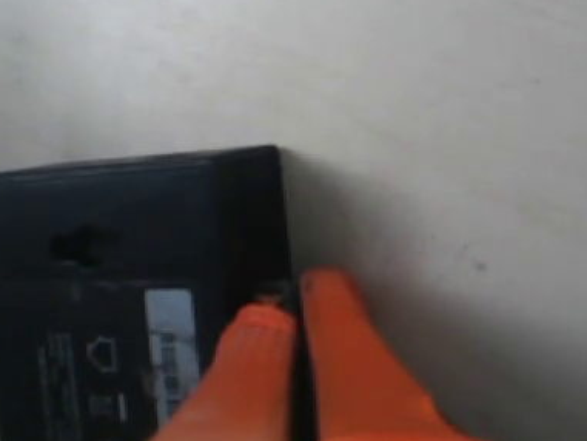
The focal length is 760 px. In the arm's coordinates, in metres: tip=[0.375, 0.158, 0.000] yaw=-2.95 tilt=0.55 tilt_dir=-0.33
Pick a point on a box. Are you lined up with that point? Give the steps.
Box: at (111, 306)
Where the gripper would land: (362, 301)
Error right in the image ~ -0.024 m
Error up in the image ~ 0.008 m
Image right, in the arm's axes = (cos(yaw), sin(yaw)) = (cos(-2.95), sin(-2.95)) = (-0.982, -0.190)
Image up, in the arm's axes = (-sin(yaw), cos(yaw)) = (0.190, -0.982)
Move = error right * image right + error up * image up = -0.024 * (-0.982, -0.190) + 0.008 * (0.190, -0.982) = (0.025, -0.003) m
New position = tip + move = (0.375, 0.158) + (0.025, -0.003) = (0.400, 0.155) m
Distance to move = sqrt(0.025**2 + (-0.003)**2) = 0.025 m
Lined up (within 0.02 m)? 0.025 >= 0.02, so no
